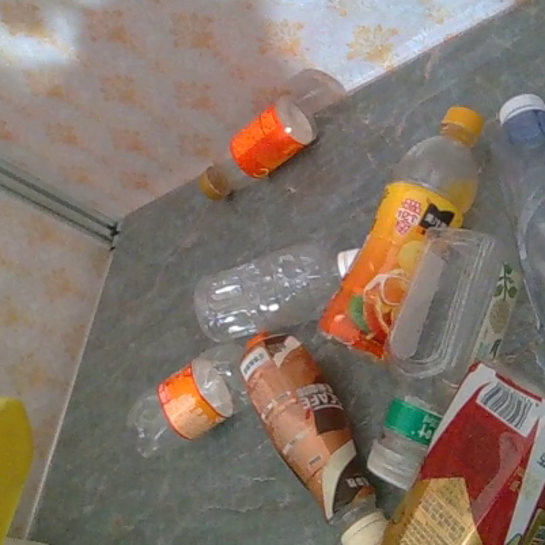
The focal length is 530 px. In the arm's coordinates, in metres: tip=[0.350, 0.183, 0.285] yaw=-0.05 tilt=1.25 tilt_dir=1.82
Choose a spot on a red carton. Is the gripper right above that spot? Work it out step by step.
Red carton: pixel (487, 492)
Where the gripper would land: right of the picture
Offset right in the picture ≈ -0.053 m
Offset up in the picture ≈ 0.028 m
Picture right, in the arm's axes = (cos(yaw), sin(yaw)) = (cos(-0.05), sin(-0.05)) = (0.999, -0.050)
Picture up, in the arm's axes = (-sin(yaw), cos(yaw)) = (0.050, 0.999)
Move = offset right * picture right + offset up * picture up = -0.053 * (0.999, -0.050) + 0.028 * (0.050, 0.999) = (-0.052, 0.031) m
New position = tip + move = (0.350, 0.183) + (-0.052, 0.031) = (0.298, 0.214) m
Length of the move = sqrt((-0.052)^2 + 0.031^2) = 0.061 m
Lined up (within 0.02 m)? 0.061 >= 0.02, so no
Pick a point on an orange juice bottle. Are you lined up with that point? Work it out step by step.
Orange juice bottle: pixel (430, 192)
Where the gripper would land: right of the picture
Offset right in the picture ≈ -0.050 m
Offset up in the picture ≈ 0.225 m
Picture right, in the arm's axes = (cos(yaw), sin(yaw)) = (cos(-0.05), sin(-0.05)) = (0.999, -0.050)
Picture up, in the arm's axes = (-sin(yaw), cos(yaw)) = (0.050, 0.999)
Move = offset right * picture right + offset up * picture up = -0.050 * (0.999, -0.050) + 0.225 * (0.050, 0.999) = (-0.039, 0.227) m
New position = tip + move = (0.350, 0.183) + (-0.039, 0.227) = (0.311, 0.410) m
Length of the move = sqrt((-0.039)^2 + 0.227^2) = 0.230 m
Lined up (within 0.02 m)? 0.230 >= 0.02, so no
